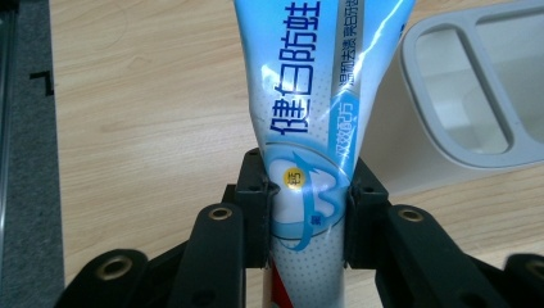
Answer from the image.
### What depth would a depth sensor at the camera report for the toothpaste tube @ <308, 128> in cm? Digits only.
8.0

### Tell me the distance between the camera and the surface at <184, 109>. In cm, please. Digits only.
24.1

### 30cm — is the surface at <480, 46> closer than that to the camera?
yes

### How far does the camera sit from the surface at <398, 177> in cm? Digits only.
16.7

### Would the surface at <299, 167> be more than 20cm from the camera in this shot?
no

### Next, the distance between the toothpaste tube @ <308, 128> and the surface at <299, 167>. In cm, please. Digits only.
1.1

